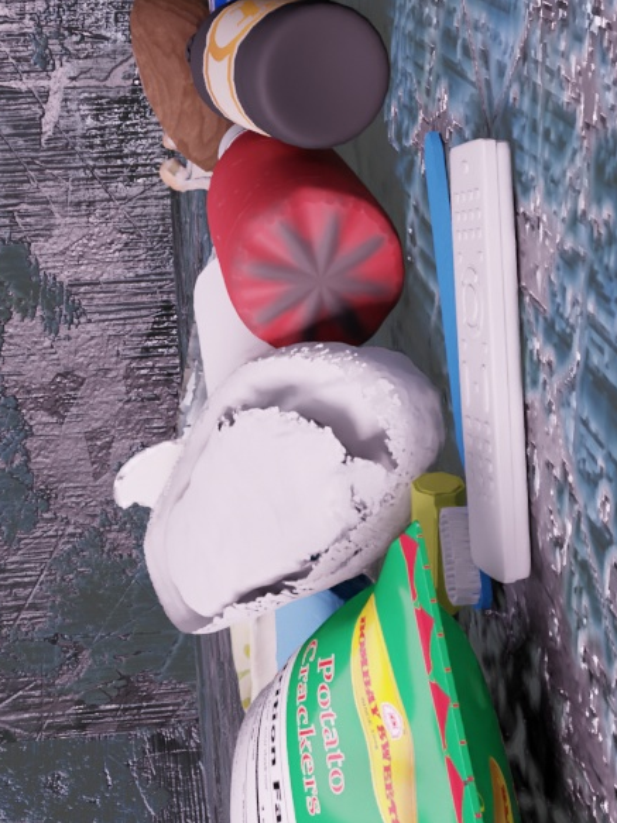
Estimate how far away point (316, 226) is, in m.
0.582
